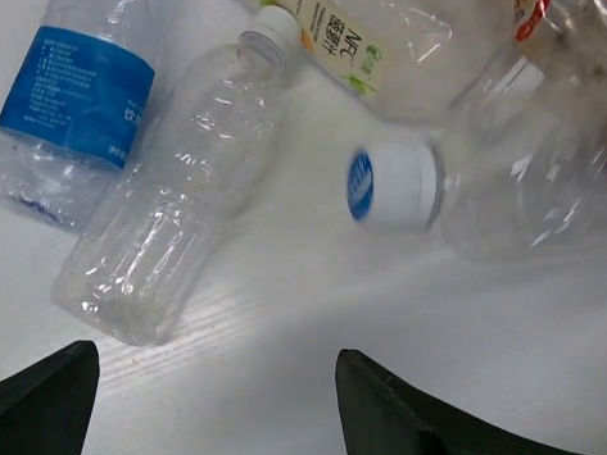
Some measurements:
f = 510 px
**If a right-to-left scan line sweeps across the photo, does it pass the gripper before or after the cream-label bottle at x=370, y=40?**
after

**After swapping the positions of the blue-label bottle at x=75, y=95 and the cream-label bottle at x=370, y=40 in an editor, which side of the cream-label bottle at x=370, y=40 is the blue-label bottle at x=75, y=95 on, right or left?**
right

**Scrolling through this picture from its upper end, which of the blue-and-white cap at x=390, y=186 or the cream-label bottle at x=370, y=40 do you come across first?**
the cream-label bottle

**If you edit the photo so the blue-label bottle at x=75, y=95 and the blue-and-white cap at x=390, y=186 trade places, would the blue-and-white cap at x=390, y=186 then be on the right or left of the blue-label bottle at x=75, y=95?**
left

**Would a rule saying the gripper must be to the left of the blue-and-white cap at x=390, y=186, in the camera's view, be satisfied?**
yes

